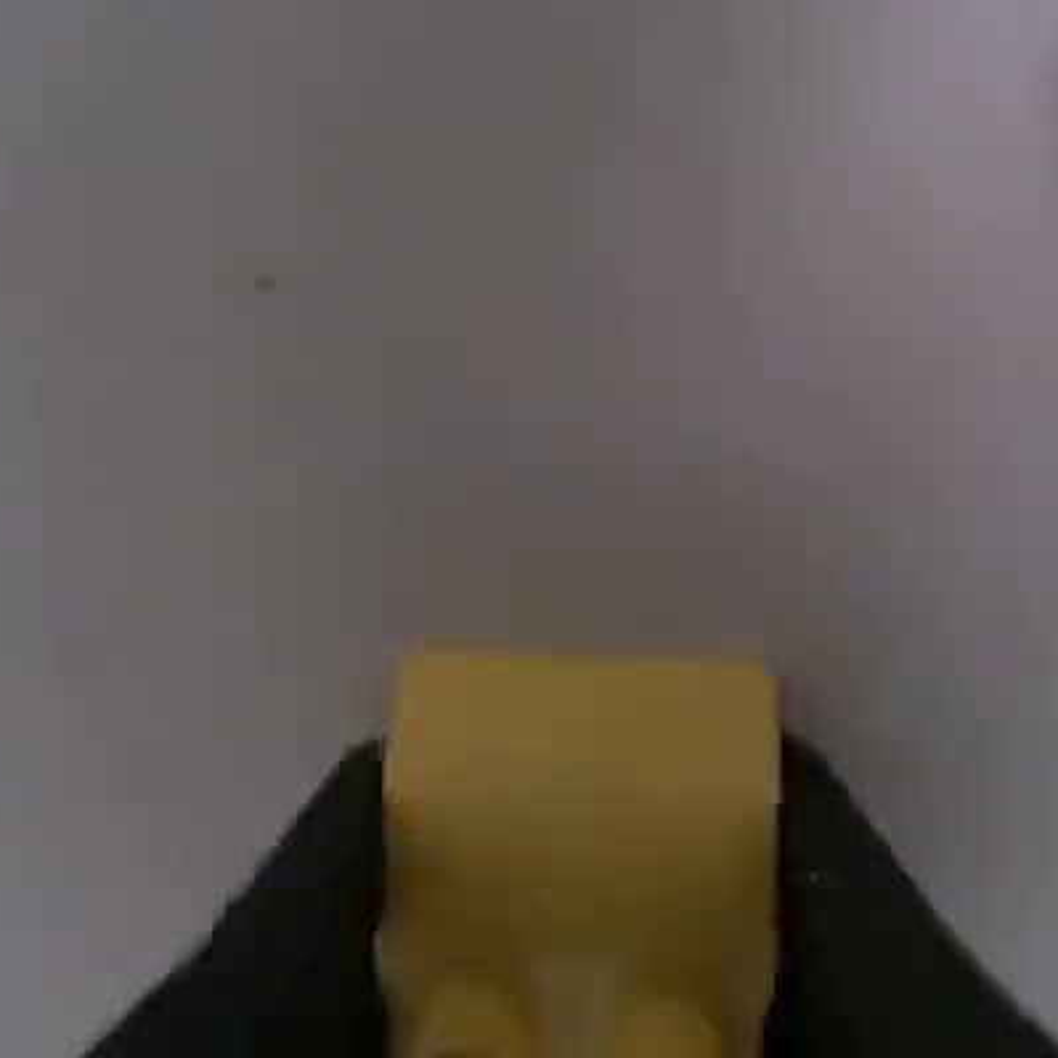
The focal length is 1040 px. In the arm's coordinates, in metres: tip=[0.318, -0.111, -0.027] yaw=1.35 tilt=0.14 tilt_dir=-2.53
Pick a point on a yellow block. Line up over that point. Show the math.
Yellow block: at (579, 783)
Going straight down, the gripper lands at: (579, 807)
Gap right in the picture ≈ 0.002 m
Gap up in the picture ≈ 0.014 m
Picture right, in the arm's axes = (cos(yaw), sin(yaw)) = (cos(1.35), sin(1.35)) = (0.219, 0.976)
Picture up, in the arm's axes = (-sin(yaw), cos(yaw)) = (-0.976, 0.219)
Move = gap right × picture right + gap up × picture up = 0.002 × (0.219, 0.976) + 0.014 × (-0.976, 0.219) = (-0.013, 0.005) m
Target = tip + move = (0.318, -0.111) + (-0.013, 0.005) = (0.305, -0.106) m
Distance to move = √((-0.013)² + 0.005²) = 0.014 m
Already lined up (within 0.02 m)? 0.014 < 0.02, so yes
